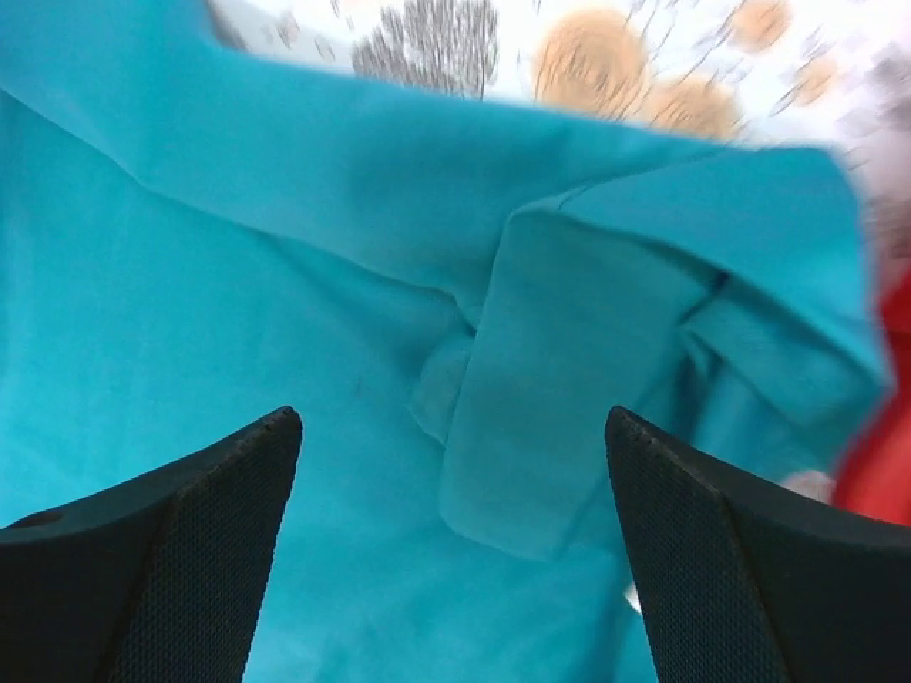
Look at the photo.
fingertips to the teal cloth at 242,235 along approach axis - 101 millimetres.
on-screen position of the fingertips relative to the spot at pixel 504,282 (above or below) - Below.
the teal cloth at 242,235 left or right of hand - Left.
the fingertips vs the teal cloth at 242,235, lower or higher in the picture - Lower.
